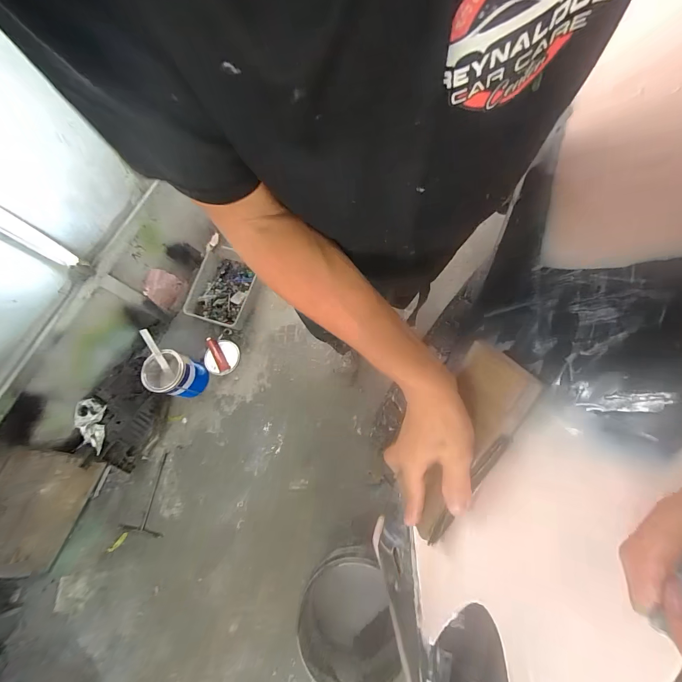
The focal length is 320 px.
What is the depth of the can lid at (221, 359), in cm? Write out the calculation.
Endpoints: (221, 339), (221, 376)
Real span ~ 17.0 cm
Apparent span = 376 - 339 = 37 px
Distance from the camera = focal length * real span / apparent span = 320 * 17.0 / 37 = 147.0 cm
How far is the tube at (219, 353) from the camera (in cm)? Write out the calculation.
Endpoints: (208, 337), (226, 372)
Real span ~ 18.1 cm
Apparent span = sqrt((226 - 208)**2 + (372 - 337)**2) = 39 px
Distance from the camera = focal length * real span / apparent span = 320 * 18.1 / 39 = 148.5 cm
